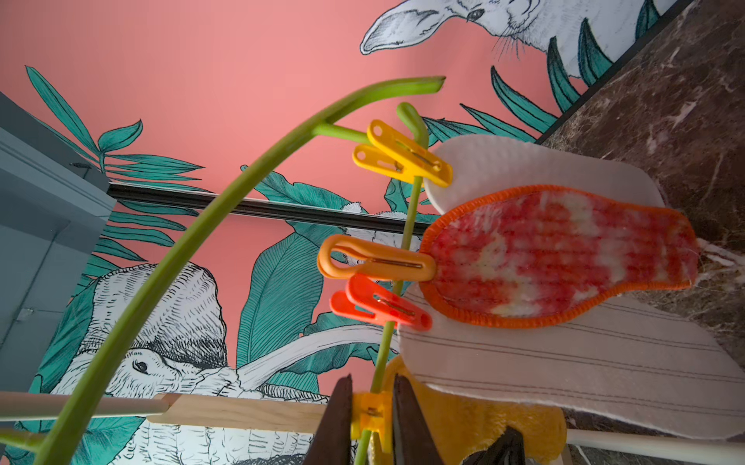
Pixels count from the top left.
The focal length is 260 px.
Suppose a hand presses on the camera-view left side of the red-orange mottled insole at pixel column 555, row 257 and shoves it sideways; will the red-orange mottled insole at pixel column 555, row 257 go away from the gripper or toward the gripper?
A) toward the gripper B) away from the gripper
B
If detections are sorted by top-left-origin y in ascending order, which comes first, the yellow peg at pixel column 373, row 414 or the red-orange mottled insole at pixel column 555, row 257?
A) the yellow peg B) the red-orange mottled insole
B
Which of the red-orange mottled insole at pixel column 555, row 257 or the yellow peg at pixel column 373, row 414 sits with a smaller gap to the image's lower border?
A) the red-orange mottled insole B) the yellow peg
B
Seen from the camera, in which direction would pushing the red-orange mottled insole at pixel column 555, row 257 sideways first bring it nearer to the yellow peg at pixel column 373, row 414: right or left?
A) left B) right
A
